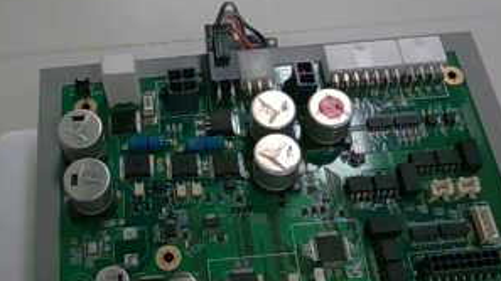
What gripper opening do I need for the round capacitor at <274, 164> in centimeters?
1.7 centimetres

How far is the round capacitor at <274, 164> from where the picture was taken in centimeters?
24.4 centimetres

